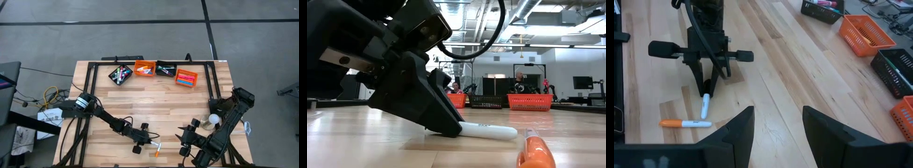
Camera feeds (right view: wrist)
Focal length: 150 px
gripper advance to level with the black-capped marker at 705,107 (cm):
16
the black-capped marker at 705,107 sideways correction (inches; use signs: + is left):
+5
